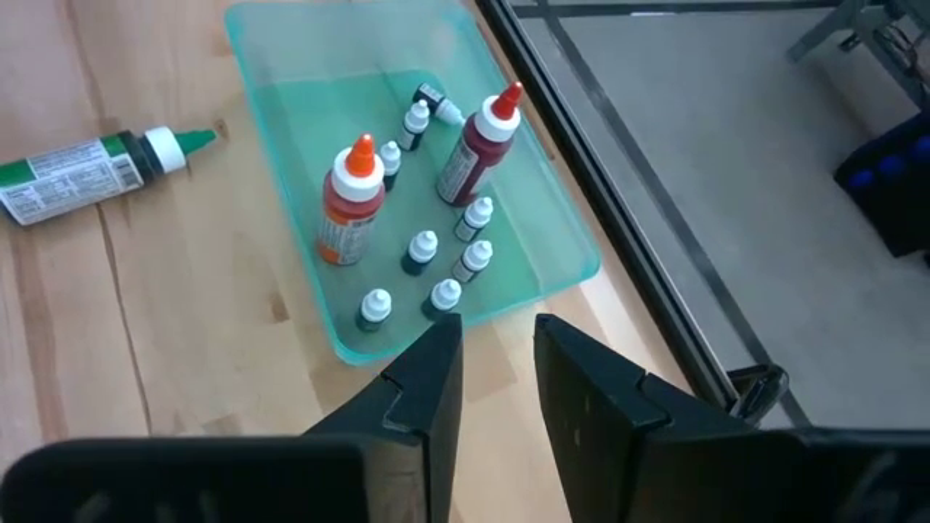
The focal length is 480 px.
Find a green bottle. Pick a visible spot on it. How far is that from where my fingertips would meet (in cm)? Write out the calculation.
Where the fingertips would meet: pixel (510, 341), depth ≈ 10.9 cm
Green bottle: pixel (53, 182), depth ≈ 26.3 cm
Ahead = object depth - fingertip depth = 26.3 - 10.9 = 15.4 cm
Right of the fingertips ≈ -24.1 cm
Down from the fingertips ≈ -6.2 cm
Total distance = √(ahead² + right² + down²) = √(15.4² + (-24.1)² + (-6.2)²) = 29.3 cm
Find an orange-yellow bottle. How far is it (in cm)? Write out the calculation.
Position in the image: (353, 188)
Edges: (324, 195), (383, 203)
Apparent size = √((383 - 324)² + (203 - 195)²) = 60 px
True size ≈ 3.3 cm
Distance from the camera = focal length · true size / apparent size = 480 · 3.3 / 60 = 26.4 cm
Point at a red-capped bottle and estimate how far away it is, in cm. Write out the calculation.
Position in the image: (486, 140)
Edges: (463, 132), (506, 153)
Apparent size = √((506 - 463)² + (153 - 132)²) = 48 px
True size ≈ 3.2 cm
Distance from the camera = focal length · true size / apparent size = 480 · 3.2 / 48 = 32.0 cm
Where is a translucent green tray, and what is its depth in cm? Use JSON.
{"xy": [337, 58], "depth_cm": 38.1}
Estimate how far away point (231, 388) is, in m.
0.277
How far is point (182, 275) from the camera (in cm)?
29.5
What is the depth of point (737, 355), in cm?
155.9
